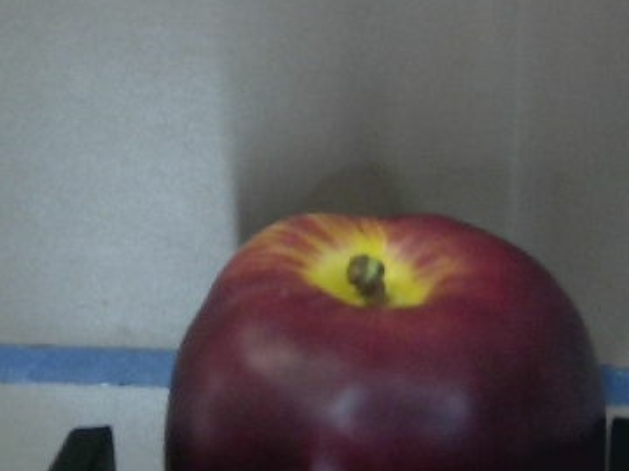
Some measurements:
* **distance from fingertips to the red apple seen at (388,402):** 4.2cm
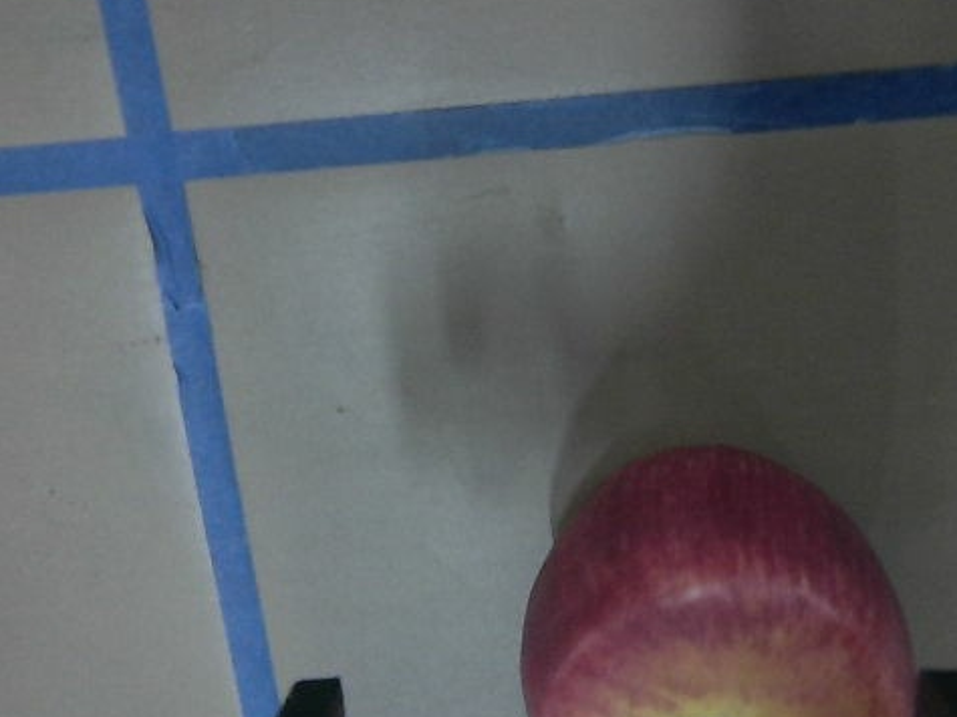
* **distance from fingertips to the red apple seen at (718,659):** 1.7cm
